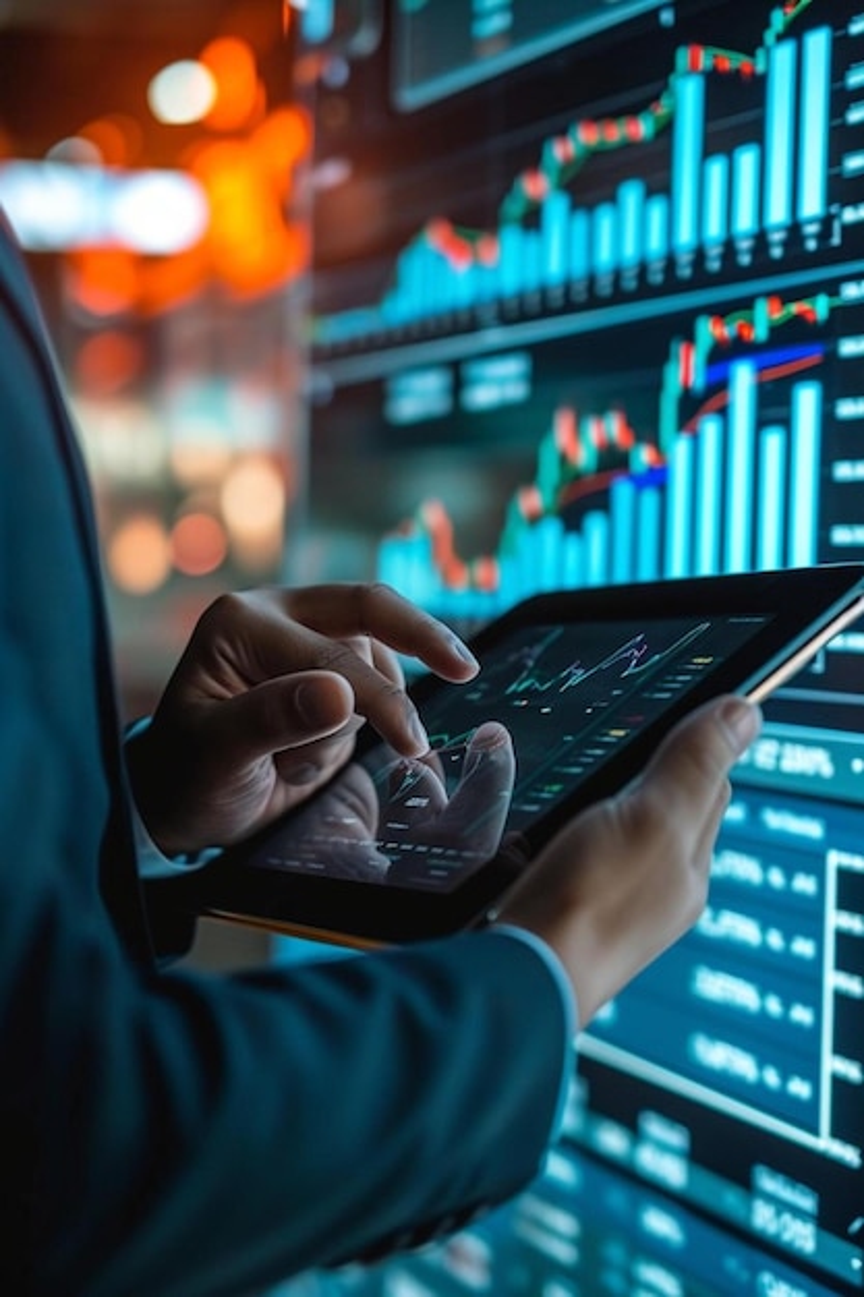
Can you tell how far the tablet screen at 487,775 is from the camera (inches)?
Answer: 37.3
